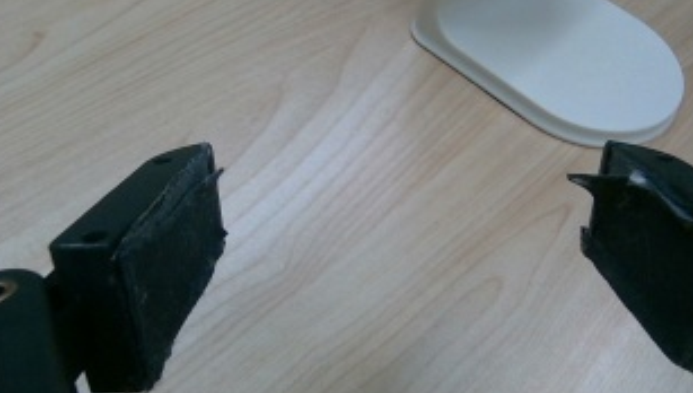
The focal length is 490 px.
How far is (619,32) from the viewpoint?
0.249 metres

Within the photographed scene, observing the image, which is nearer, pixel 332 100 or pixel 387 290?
pixel 387 290

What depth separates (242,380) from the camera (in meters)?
0.161

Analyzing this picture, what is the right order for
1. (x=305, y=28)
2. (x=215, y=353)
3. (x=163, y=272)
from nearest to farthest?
(x=163, y=272) < (x=215, y=353) < (x=305, y=28)

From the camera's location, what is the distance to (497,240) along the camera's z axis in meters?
0.192

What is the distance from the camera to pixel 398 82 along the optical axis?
9.23 inches

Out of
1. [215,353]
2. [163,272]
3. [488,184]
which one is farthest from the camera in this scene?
[488,184]

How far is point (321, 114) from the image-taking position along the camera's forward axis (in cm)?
22.1

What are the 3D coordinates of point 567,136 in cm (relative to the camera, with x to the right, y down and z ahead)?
(10.1, -2.7, 21.8)

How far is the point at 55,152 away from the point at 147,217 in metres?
0.152

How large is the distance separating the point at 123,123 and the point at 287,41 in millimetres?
86

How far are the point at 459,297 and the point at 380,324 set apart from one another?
0.102 feet

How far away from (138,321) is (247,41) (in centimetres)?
19.3

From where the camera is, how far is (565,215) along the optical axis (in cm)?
20.0

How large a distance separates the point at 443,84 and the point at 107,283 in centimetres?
19.5

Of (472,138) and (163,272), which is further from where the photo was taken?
(472,138)

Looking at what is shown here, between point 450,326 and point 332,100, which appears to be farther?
point 332,100

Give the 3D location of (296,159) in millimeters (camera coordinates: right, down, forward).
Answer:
(-21, -16, 208)

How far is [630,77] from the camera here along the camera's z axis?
0.232m

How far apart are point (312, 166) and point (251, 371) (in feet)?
0.275

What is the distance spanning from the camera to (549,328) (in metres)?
0.175

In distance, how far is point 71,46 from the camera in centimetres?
23.4

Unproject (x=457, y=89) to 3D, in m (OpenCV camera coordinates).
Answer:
(0.054, -0.052, 0.234)
